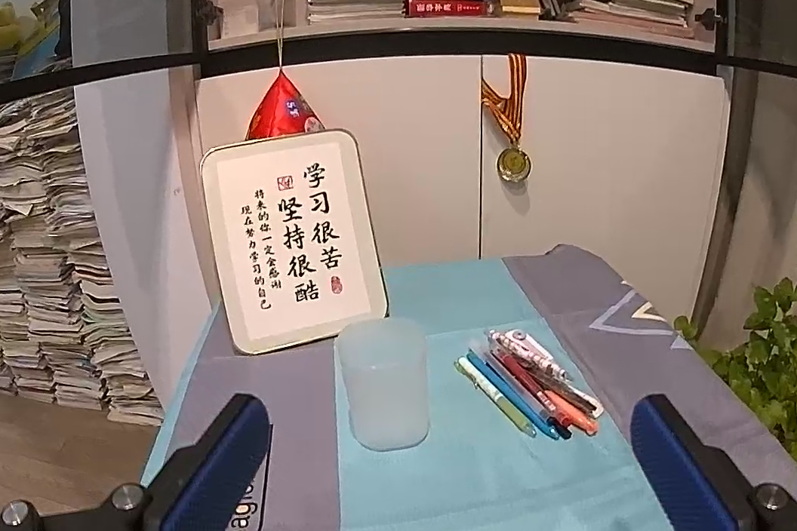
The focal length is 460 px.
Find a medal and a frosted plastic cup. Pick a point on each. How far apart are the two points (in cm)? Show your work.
Medal: at (514, 167), depth ≈ 80.6 cm
Frosted plastic cup: at (384, 371), depth ≈ 33.3 cm
Difference in the image plane ≈ 30.2 cm
Depth difference = 80.6 - 33.3 = 47.3 cm
Straight-line distance = √(difference in the image plane² + depth difference²) = √(30.2² + 47.3²) = 56.1 cm
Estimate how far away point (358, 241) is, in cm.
53.6
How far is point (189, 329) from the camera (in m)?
0.830
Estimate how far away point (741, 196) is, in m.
0.898
